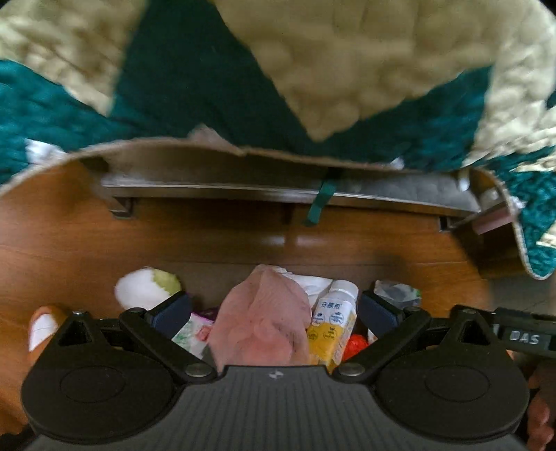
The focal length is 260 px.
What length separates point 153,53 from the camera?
92 millimetres

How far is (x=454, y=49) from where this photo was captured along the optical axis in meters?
0.080

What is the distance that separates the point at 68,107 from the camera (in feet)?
0.374

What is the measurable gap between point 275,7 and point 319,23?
0.064 feet

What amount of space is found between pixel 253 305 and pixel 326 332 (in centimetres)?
10.9

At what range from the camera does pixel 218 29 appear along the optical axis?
0.268 ft

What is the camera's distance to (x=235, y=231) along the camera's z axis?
0.383 metres

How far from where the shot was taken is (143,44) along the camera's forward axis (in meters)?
0.086

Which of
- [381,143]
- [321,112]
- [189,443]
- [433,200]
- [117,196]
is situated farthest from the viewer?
[433,200]

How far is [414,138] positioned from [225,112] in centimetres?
12.5

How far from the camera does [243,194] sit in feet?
0.960

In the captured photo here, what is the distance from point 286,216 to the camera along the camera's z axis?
1.318ft

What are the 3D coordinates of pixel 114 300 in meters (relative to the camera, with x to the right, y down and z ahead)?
(-0.240, 0.105, 0.326)

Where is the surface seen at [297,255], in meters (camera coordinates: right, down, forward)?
(0.034, 0.038, 0.388)

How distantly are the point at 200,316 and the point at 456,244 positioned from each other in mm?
495

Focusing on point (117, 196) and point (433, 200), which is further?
point (433, 200)

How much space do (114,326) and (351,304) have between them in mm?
302

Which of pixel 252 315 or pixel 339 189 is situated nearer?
pixel 252 315

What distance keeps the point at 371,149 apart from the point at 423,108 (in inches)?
2.13

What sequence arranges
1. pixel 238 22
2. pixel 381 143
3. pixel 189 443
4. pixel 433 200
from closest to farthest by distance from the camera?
pixel 189 443
pixel 238 22
pixel 381 143
pixel 433 200

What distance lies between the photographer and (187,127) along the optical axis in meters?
0.156

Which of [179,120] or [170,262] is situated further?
[170,262]

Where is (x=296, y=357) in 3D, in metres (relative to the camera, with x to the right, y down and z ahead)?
(0.024, 0.146, 0.274)
